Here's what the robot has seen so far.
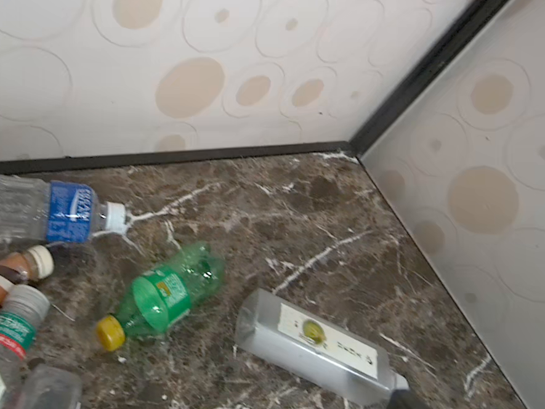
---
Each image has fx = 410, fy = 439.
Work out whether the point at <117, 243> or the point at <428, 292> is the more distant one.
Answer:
the point at <428, 292>
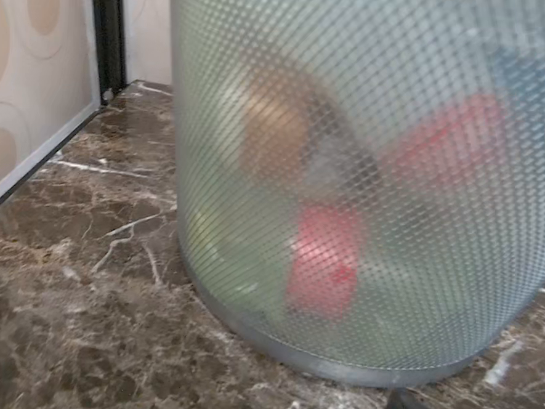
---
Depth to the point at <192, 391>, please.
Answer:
around 21.3 cm
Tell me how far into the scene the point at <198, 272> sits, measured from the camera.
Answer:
around 24.7 cm
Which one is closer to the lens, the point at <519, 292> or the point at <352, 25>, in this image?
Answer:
the point at <352, 25>
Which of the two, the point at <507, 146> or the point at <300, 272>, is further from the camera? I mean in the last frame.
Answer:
the point at <300, 272>
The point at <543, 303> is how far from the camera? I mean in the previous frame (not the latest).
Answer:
around 72.9 cm
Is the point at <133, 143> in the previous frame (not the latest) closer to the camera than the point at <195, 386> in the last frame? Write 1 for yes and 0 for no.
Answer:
0
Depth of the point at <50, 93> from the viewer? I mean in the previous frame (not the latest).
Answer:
around 45.5 cm
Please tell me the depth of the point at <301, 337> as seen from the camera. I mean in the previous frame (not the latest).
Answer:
around 48.3 cm
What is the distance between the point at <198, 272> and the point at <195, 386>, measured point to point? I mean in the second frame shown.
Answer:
around 5.9 cm
